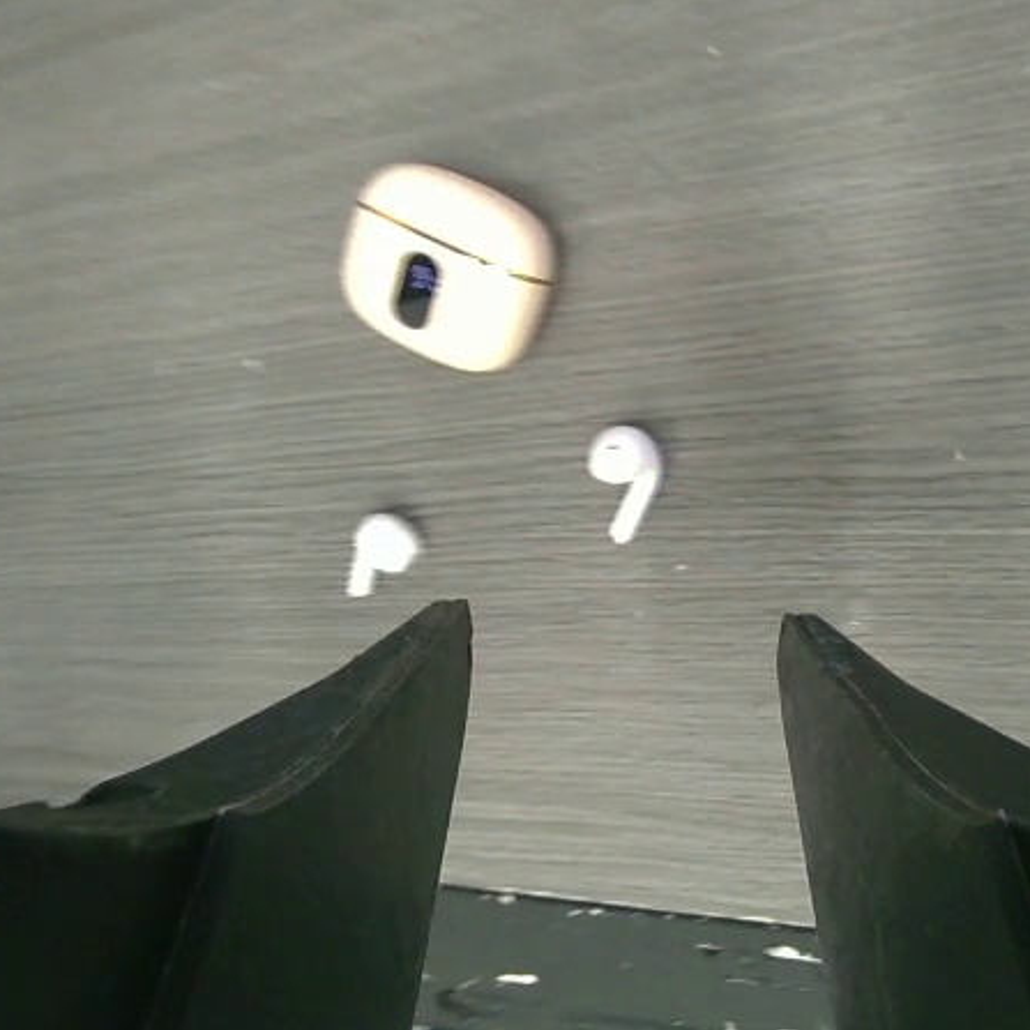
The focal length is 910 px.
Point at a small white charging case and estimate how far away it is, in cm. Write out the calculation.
Position in the image: (445, 261)
Edge pixels: (352, 220), (542, 315)
Size in the image = √((542 − 352)² + (315 − 220)²) = 212 px
Physical size ≈ 5.3 cm
Depth = focal length × physical size / size in the image = 910 × 5.3 / 212 = 22.8 cm
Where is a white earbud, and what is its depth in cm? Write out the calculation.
Position in the image: (625, 457)
Edge pixels: (613, 426), (642, 516)
Size in the image = √((642 − 613)² + (516 − 426)²) = 95 px
Physical size ≈ 2.5 cm
Depth = focal length × physical size / size in the image = 910 × 2.5 / 95 = 23.9 cm
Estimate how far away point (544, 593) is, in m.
0.257
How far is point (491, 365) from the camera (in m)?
0.228
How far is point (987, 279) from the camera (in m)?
0.202
